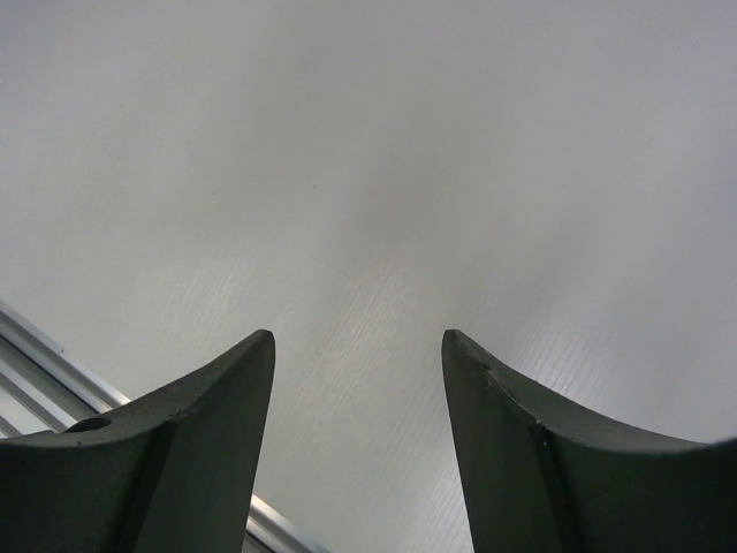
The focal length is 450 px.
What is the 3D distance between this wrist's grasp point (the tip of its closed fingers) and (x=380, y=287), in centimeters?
16.7

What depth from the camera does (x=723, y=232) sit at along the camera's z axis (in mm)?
270

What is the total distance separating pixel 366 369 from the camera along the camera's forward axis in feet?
1.025

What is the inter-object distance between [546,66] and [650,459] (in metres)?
0.318

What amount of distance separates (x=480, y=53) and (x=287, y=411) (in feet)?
0.941

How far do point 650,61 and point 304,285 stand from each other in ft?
0.893

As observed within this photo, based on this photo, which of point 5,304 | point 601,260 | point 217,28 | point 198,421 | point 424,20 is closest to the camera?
point 198,421

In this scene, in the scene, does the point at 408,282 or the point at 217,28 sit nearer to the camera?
the point at 408,282

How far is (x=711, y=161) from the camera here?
0.275 meters

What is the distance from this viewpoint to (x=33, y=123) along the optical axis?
397mm

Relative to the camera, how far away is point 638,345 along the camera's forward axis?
0.904 ft

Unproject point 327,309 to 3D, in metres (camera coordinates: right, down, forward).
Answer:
(-0.029, 0.021, 0.322)

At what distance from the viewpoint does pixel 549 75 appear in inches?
11.82

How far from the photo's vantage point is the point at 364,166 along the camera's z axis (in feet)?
1.063

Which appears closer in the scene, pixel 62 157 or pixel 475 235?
pixel 475 235

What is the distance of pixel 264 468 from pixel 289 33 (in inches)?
12.88

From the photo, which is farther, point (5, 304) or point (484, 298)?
point (5, 304)

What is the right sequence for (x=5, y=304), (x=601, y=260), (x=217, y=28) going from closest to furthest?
(x=601, y=260)
(x=217, y=28)
(x=5, y=304)

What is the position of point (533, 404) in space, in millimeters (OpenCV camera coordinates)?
(32, 24, 86)

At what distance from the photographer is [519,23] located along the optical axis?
0.307 metres

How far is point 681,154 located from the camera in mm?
279

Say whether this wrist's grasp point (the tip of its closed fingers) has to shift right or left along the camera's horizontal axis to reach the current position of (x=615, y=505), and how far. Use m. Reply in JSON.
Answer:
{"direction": "right", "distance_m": 0.033}

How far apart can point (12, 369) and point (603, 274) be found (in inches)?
18.57

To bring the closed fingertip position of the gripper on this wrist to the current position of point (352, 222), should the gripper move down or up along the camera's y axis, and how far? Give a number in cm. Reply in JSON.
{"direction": "up", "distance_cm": 6.1}

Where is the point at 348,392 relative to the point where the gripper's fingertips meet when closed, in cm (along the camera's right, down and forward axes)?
(-1.0, 5.8, 16.5)

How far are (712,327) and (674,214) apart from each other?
72 mm

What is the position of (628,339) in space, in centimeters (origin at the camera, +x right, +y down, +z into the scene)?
(16.1, 3.7, 27.7)
